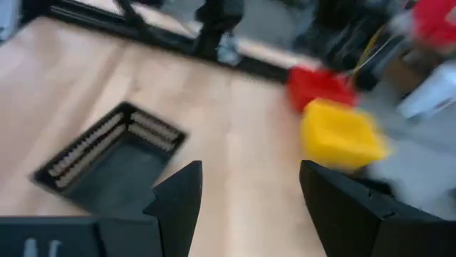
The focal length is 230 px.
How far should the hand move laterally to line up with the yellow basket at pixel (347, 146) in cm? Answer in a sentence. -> I need to move sideways to line up with the yellow basket at pixel (347, 146), and the move is 20.7 cm to the right.
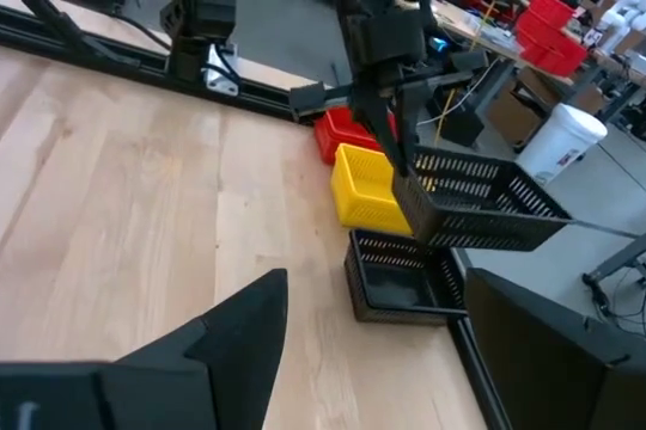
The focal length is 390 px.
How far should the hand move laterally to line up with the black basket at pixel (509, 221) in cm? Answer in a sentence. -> I need to move sideways to line up with the black basket at pixel (509, 221), and the move is 14.4 cm to the right.
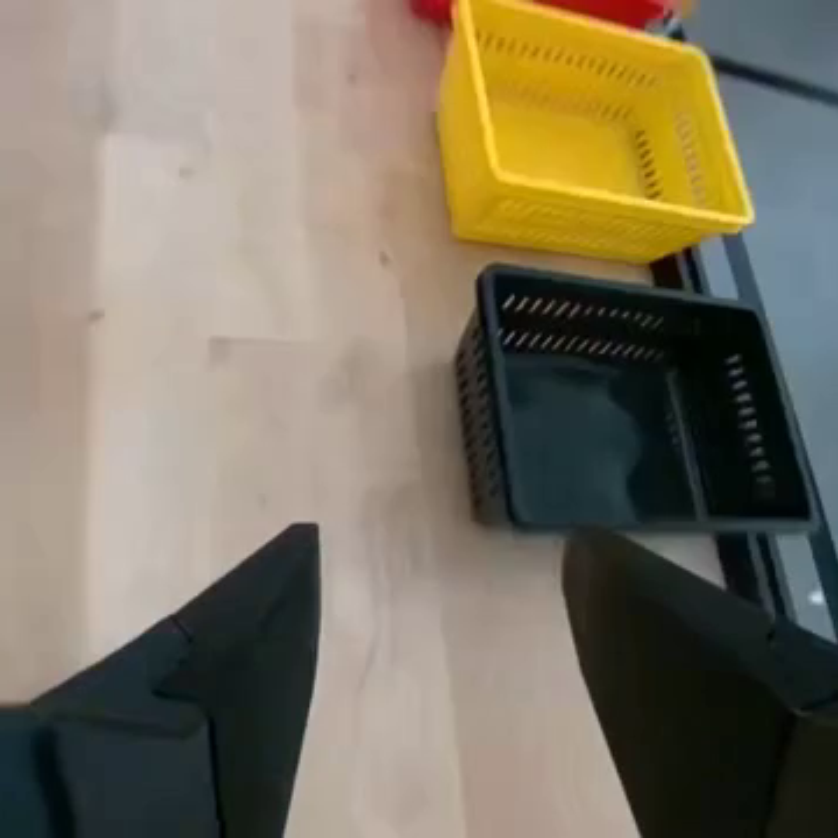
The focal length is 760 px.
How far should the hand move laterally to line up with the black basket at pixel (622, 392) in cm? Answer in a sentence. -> I need to move sideways to line up with the black basket at pixel (622, 392), and the move is 11.7 cm to the right.
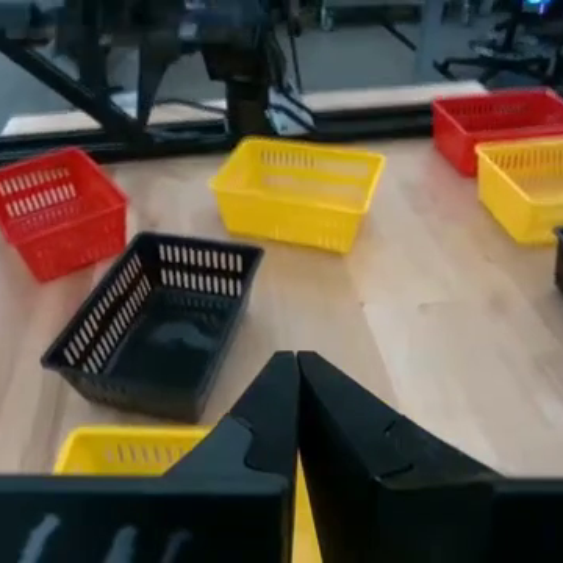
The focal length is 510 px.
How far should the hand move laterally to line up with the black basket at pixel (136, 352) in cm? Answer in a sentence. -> I need to move sideways to line up with the black basket at pixel (136, 352), and the move is 9.5 cm to the left.
